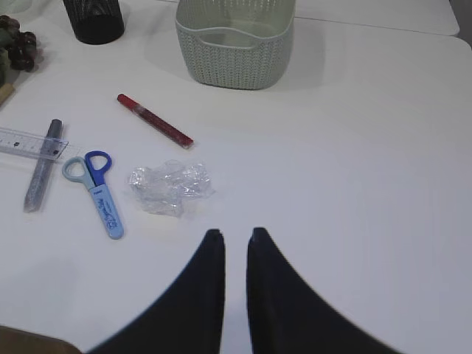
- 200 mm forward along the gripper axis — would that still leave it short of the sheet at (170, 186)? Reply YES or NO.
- YES
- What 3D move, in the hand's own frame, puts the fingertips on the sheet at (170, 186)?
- left: 68 mm, then down: 122 mm, then forward: 267 mm
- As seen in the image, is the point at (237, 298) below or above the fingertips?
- below
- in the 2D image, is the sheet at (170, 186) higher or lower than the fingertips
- higher
